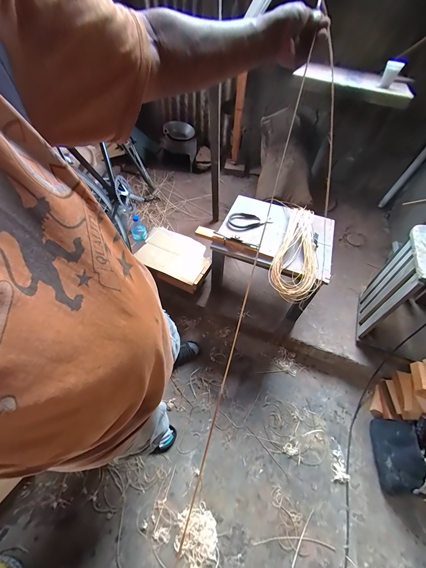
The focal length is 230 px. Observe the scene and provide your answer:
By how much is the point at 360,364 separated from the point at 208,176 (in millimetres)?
1632

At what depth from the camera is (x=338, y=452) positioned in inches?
37.77

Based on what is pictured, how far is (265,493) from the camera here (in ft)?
2.87

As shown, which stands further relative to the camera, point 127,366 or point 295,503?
point 295,503

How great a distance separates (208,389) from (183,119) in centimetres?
215.4

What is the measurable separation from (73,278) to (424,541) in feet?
4.54

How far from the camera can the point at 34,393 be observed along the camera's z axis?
173 mm

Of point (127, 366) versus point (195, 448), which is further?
point (195, 448)

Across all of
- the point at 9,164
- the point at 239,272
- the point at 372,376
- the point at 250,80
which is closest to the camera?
the point at 9,164

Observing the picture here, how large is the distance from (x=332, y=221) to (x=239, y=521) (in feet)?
4.30

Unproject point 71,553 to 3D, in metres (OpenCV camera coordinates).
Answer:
(-0.467, 0.890, 0.768)

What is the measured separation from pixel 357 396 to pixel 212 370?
69.4 cm

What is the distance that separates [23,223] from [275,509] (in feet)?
3.80

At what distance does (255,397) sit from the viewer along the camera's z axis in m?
1.08

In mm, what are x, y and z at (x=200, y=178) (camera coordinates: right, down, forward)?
(-101, -861, 1892)

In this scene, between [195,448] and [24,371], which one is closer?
[24,371]

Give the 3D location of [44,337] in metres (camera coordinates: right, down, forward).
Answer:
(-0.128, 0.041, 0.176)

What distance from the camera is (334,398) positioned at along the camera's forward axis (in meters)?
1.10

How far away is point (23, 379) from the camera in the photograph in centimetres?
16.2

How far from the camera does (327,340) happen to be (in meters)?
1.16

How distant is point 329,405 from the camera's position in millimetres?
1077

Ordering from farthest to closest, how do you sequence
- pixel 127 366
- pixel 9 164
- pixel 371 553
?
pixel 371 553
pixel 127 366
pixel 9 164

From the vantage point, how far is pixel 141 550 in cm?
77.3
